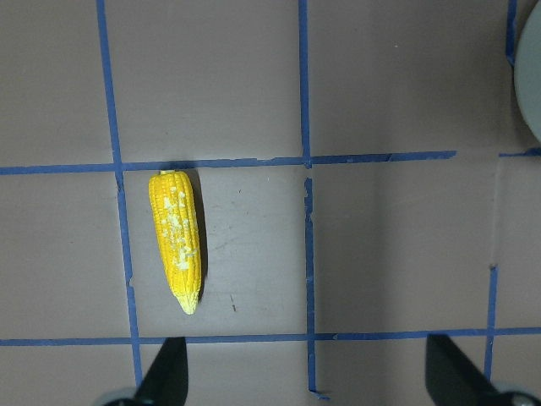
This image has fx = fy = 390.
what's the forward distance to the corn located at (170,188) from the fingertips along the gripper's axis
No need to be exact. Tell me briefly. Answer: Around 0.30m to go.
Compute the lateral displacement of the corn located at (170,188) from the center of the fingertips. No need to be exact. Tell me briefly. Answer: From here, 0.13m left.
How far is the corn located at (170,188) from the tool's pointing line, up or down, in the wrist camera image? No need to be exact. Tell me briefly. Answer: Around 0.04m up, I think.
